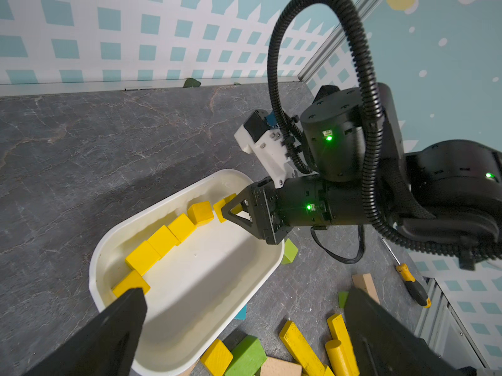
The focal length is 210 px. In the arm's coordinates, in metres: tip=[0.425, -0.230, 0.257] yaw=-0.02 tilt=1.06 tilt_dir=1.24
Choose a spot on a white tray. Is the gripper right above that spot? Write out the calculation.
White tray: pixel (210, 274)
Where the gripper would land: (158, 305)
Gap right in the image ≈ 0.068 m
Gap up in the image ≈ 0.039 m
Image right, in the arm's axes = (cos(yaw), sin(yaw)) = (cos(-0.02), sin(-0.02)) = (1.000, -0.020)
Image up, in the arm's axes = (-sin(yaw), cos(yaw)) = (0.020, 1.000)
Move = gap right * image right + gap up * image up = 0.068 * (1.000, -0.020) + 0.039 * (0.020, 1.000) = (0.069, 0.038) m
Target = tip + move = (0.425, -0.230) + (0.069, 0.038) = (0.494, -0.192) m
Length of the move = sqrt(0.069^2 + 0.038^2) = 0.079 m
Lined up (within 0.02 m)? 0.079 >= 0.02, so no
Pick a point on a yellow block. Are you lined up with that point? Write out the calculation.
Yellow block: pixel (132, 281)
Where the gripper would land: (158, 305)
Gap right in the image ≈ -0.038 m
Gap up in the image ≈ 0.023 m
Image right, in the arm's axes = (cos(yaw), sin(yaw)) = (cos(-0.02), sin(-0.02)) = (1.000, -0.020)
Image up, in the arm's axes = (-sin(yaw), cos(yaw)) = (0.020, 1.000)
Move = gap right * image right + gap up * image up = -0.038 * (1.000, -0.020) + 0.023 * (0.020, 1.000) = (-0.038, 0.024) m
Target = tip + move = (0.425, -0.230) + (-0.038, 0.024) = (0.387, -0.206) m
Length of the move = sqrt((-0.038)^2 + 0.024^2) = 0.045 m
Lined up (within 0.02 m)? 0.045 >= 0.02, so no
